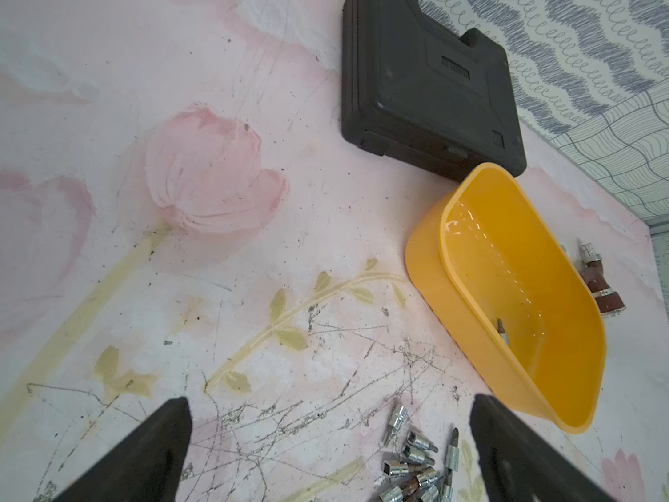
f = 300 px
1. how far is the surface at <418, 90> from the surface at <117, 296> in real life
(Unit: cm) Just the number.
30.1
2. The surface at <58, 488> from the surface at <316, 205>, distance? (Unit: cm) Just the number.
24.1
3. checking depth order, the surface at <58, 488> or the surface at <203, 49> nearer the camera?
surface at <58, 488>
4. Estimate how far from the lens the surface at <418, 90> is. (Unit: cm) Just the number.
29.3
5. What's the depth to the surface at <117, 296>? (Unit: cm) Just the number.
19.4
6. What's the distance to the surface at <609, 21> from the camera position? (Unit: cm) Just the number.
40.4
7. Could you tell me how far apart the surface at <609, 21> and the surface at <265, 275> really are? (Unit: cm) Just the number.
55.2
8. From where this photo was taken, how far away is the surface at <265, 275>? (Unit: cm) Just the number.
24.4
